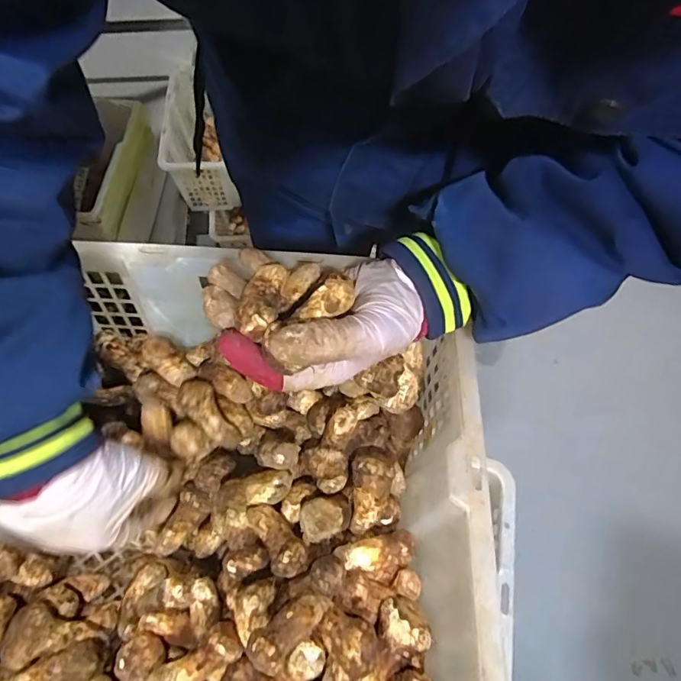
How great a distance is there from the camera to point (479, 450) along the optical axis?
0.299 metres

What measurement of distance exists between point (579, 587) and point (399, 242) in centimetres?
126.8

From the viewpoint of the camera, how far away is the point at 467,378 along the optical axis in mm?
320

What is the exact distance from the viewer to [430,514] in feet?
1.041

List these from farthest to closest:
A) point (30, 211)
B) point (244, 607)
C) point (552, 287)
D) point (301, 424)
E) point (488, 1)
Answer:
1. point (301, 424)
2. point (244, 607)
3. point (552, 287)
4. point (30, 211)
5. point (488, 1)

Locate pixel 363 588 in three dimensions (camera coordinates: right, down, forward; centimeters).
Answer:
(1.6, 17.1, 33.7)

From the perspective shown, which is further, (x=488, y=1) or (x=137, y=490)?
(x=137, y=490)

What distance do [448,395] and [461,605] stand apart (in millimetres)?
128

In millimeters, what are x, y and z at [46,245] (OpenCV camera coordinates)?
(-158, -51, 263)

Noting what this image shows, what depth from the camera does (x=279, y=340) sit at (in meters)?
0.252

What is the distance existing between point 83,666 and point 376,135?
410 millimetres

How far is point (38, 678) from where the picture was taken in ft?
1.016

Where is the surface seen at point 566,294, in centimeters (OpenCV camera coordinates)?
(13.2, -2.7, 28.6)

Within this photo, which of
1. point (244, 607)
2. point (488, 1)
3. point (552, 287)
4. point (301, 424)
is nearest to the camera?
point (488, 1)

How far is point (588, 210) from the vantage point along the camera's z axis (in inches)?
10.75

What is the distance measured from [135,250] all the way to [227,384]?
0.126 metres

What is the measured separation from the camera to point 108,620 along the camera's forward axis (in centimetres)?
36.8

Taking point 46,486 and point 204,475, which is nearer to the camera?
point 46,486

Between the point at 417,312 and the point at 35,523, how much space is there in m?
0.259

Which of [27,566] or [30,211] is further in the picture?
[27,566]

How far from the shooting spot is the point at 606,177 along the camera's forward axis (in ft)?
0.881

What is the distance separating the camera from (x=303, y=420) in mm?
406

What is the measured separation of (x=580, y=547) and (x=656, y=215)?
128.1 centimetres
